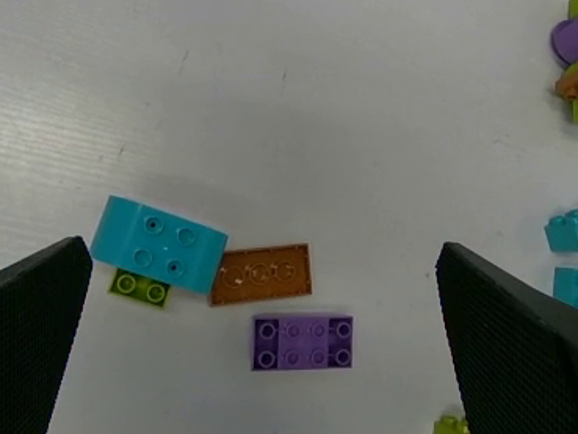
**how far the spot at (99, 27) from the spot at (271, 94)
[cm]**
About 11.1 cm

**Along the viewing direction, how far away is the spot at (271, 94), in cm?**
About 38.6 cm

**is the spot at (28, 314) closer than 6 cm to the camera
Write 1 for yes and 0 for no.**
0

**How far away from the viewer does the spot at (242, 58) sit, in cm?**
About 38.0 cm

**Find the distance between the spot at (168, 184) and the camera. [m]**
About 0.366 m

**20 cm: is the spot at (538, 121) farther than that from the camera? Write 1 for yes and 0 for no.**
1

